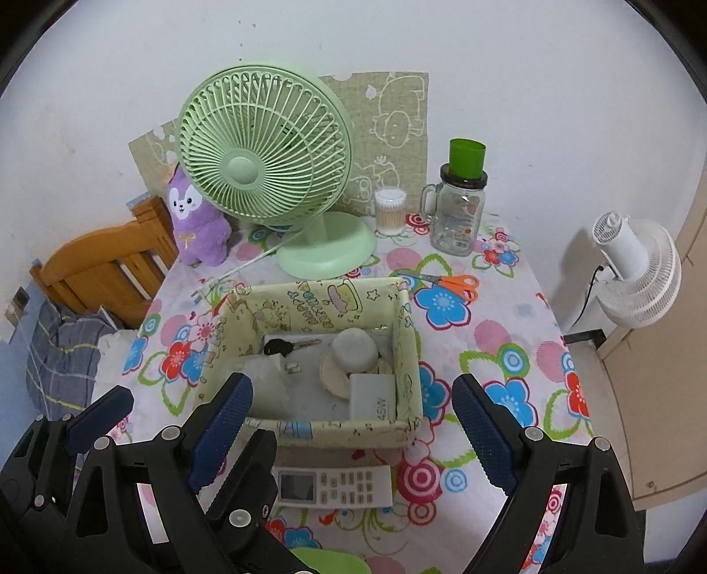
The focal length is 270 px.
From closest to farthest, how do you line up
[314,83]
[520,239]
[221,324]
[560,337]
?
[314,83]
[221,324]
[560,337]
[520,239]

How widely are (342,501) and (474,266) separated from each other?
388mm

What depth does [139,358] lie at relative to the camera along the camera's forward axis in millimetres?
361

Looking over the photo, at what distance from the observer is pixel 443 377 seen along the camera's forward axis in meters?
0.30

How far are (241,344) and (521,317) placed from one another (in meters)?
0.38

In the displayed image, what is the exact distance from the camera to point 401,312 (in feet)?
0.84

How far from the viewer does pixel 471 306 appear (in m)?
0.36

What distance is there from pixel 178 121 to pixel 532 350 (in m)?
0.53

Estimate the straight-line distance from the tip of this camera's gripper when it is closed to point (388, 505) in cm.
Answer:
17.7

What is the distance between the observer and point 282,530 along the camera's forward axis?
8.05 inches

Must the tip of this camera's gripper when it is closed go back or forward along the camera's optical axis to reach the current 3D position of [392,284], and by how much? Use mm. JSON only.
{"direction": "forward", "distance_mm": 150}

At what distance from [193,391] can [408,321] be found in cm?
30.2

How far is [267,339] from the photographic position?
35.1cm

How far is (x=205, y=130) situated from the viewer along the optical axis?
0.21 meters

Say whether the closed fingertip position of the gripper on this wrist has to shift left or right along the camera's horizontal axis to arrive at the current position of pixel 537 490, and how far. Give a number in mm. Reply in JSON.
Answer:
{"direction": "right", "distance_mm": 45}

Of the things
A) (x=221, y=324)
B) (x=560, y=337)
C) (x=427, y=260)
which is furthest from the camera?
(x=427, y=260)

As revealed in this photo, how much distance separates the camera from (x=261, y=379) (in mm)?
234

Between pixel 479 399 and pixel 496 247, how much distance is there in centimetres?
43.6

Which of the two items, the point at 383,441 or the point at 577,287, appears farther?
the point at 577,287

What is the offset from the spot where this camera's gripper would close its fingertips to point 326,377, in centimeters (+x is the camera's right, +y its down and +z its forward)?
(-2.9, 4.9, 17.1)

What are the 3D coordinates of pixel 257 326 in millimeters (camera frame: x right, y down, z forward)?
(-120, 30, 334)

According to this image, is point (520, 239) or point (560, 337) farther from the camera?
point (520, 239)

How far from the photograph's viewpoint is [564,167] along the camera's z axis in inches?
16.06

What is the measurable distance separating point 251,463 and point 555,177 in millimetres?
693

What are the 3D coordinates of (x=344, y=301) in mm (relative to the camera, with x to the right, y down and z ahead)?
(-7, -1, 298)

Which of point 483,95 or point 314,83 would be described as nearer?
point 314,83

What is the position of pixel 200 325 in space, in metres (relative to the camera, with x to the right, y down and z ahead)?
(-0.246, 0.038, 0.395)
